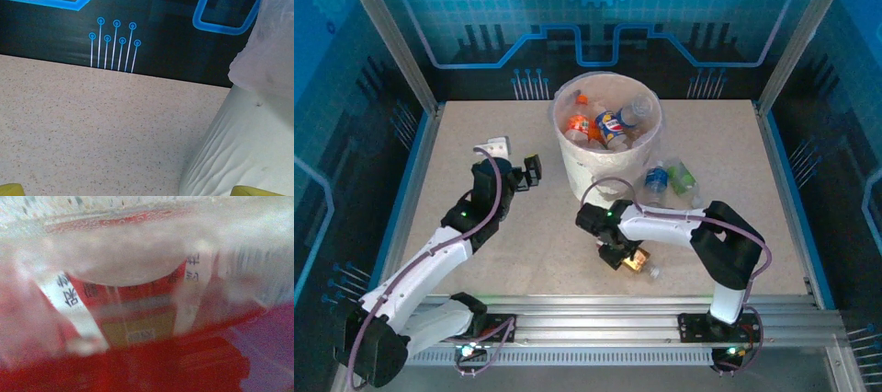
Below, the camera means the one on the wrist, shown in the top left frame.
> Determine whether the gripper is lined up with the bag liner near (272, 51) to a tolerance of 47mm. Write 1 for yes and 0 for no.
0
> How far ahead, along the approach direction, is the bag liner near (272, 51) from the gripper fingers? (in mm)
80mm
